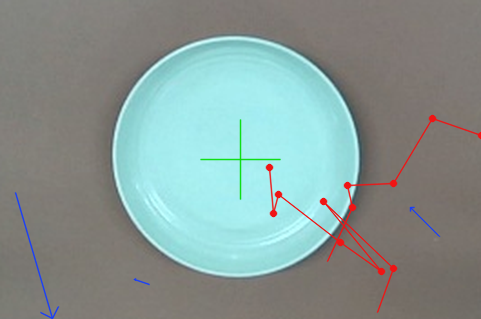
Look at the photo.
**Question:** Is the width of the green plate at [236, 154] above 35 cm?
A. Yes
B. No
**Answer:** B.

